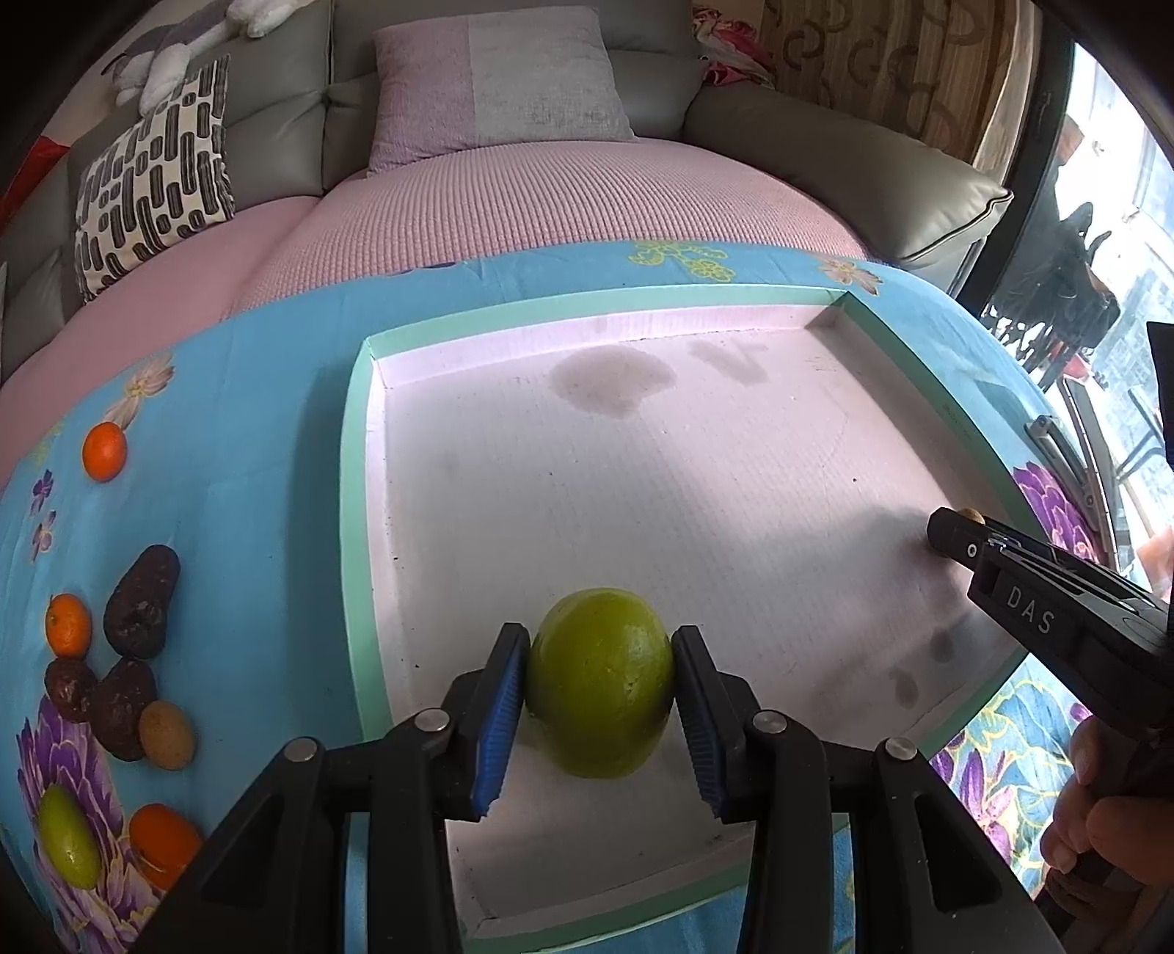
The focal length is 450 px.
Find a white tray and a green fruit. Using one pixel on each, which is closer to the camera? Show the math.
White tray: pixel (748, 468), depth: about 17.7 cm
Green fruit: pixel (601, 654), depth: about 9.6 cm
Depths: 9.6 < 17.7
Closer to the camera: green fruit
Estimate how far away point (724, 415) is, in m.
0.19
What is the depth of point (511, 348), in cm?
20.0
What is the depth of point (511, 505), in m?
0.16
